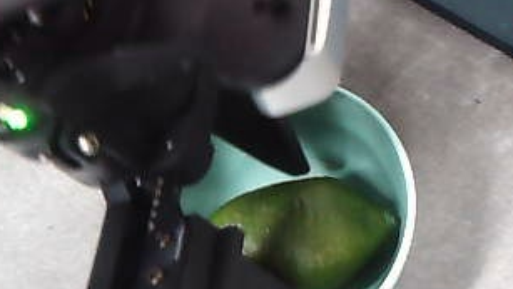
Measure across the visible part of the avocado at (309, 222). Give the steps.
Actual size ≈ 5.2 cm
Opposite edges: (271, 185), (361, 272)
Apparent size = √((361 - 271)² + (272 - 185)²) = 125 px
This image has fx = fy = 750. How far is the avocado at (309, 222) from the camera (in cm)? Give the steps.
Depth = focal length · actual size / apparent size = 750 · 5.2 / 125 = 31.2 cm
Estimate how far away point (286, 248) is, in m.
0.297
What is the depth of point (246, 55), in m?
0.174
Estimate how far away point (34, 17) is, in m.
0.159
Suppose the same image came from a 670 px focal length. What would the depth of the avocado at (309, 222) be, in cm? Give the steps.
Depth = focal length · actual size / apparent size = 670 · 5.2 / 125 = 27.9 cm
